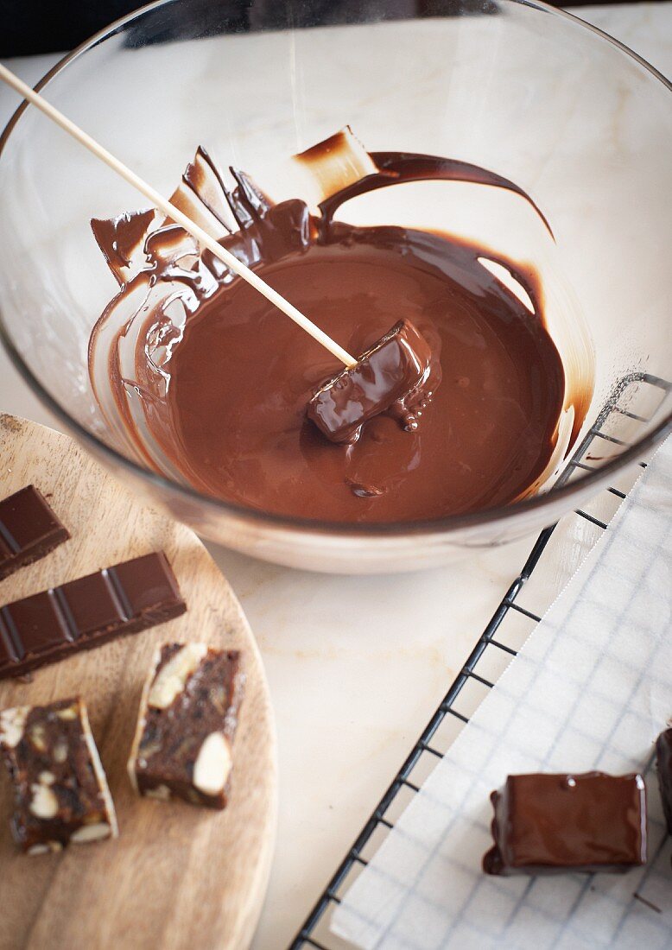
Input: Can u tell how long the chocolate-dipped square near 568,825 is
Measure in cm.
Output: 4.0 cm
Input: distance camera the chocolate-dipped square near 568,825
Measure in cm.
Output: 35.7 cm
